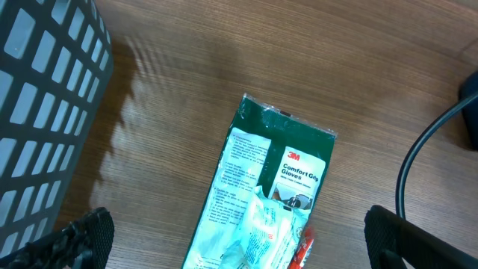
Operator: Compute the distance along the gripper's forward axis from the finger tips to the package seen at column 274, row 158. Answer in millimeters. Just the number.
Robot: 186
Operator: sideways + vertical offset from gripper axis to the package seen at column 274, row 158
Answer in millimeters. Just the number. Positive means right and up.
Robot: (+43, -85)
